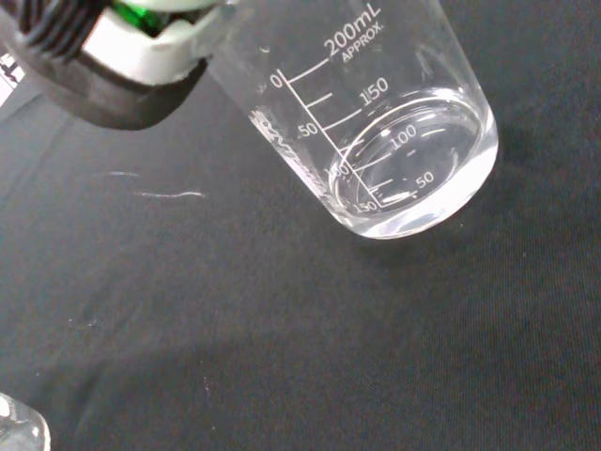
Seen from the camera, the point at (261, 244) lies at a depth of 9.2 inches.
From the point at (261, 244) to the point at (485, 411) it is 4.7 inches.
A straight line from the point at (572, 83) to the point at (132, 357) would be 7.6 inches long.
